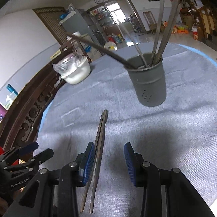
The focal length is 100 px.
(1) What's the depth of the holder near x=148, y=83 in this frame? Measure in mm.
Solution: 173 millimeters
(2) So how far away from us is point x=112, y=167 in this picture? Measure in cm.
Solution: 16.7 centimeters
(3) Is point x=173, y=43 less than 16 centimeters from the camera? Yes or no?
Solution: No
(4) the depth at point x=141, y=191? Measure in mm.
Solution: 117 millimeters
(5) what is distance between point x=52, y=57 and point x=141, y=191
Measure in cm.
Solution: 206.1 centimeters
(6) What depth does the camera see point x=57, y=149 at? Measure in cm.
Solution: 26.4 centimeters
